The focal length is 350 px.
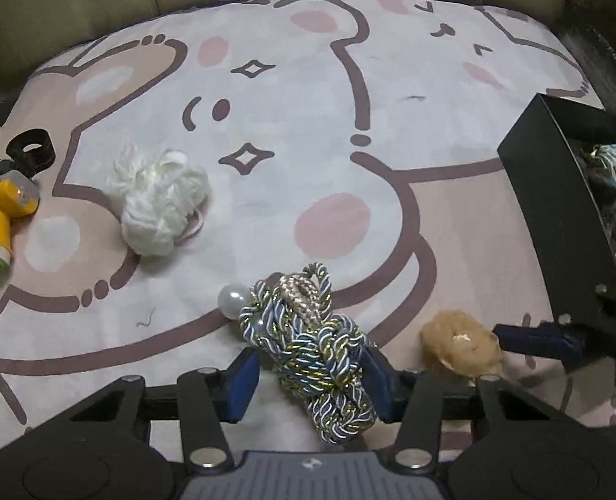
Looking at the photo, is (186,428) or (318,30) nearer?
(186,428)

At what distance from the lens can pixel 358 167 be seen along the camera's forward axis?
0.231 m

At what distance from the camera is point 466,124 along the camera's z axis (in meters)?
0.253

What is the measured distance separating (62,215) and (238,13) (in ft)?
0.861

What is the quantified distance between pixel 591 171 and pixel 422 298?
0.484 feet

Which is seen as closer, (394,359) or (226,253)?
(394,359)

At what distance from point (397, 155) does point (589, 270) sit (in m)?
0.151

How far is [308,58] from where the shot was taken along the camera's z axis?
273mm

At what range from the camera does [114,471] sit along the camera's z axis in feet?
0.156

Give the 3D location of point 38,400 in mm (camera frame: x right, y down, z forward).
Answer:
(-189, 100, 172)

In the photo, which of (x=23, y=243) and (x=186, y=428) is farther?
(x=23, y=243)

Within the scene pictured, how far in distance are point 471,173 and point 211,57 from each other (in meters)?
0.243

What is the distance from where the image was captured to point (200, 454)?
2.32 inches

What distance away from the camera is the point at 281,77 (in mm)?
264

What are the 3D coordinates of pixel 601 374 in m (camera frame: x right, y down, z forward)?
(0.218, 0.087, 0.177)

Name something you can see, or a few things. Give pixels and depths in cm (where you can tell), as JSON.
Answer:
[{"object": "black box", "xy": [545, 196], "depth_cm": 19.7}, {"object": "braided cord knot", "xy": [312, 345]}, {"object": "white yarn ball", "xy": [158, 208], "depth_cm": 18.0}, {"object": "bear-print mat", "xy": [312, 122], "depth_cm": 24.5}]

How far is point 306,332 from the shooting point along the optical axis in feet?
0.474

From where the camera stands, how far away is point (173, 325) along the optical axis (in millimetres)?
191
